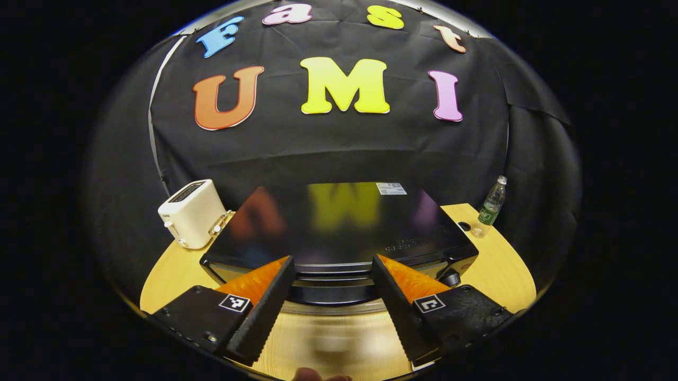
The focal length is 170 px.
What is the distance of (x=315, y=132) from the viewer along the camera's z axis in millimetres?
559

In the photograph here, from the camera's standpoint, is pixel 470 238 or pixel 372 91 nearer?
pixel 470 238

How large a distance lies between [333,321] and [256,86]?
2.566ft

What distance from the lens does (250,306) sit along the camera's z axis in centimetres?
6.1

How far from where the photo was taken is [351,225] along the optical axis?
7.26 inches

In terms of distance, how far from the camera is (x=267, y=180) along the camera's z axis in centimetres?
58.8

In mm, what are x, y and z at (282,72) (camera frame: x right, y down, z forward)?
(-200, -497, 430)

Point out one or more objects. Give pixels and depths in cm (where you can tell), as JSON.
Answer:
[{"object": "green label", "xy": [488, 215]}, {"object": "glossy black electric oven", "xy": [339, 228], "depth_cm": 18.0}, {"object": "white two-slot toaster", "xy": [190, 219]}, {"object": "round light wooden table", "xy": [503, 264]}]

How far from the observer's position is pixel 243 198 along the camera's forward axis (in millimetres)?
593

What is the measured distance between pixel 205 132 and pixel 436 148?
93.2cm

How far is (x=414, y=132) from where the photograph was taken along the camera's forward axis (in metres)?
0.58

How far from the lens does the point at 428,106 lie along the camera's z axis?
0.53 meters

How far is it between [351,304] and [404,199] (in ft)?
0.56

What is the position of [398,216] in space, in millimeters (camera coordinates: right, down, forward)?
(73, 31, 196)

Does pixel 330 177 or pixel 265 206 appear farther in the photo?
pixel 330 177

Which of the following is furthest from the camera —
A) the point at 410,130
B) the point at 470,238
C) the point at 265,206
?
the point at 410,130

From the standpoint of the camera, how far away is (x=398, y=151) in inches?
24.09

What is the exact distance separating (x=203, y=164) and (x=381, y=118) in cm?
72.1
